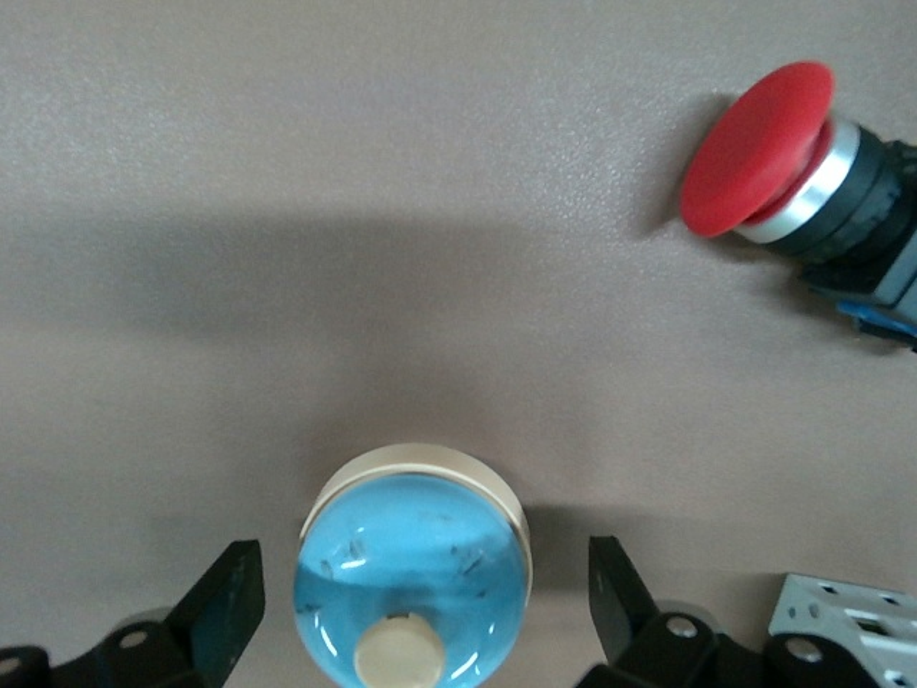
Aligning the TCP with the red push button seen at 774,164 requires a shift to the right.
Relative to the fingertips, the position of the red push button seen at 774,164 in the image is higher.
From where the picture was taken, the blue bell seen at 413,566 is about 5 in away.
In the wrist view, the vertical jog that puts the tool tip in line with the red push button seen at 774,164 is 4 in up.
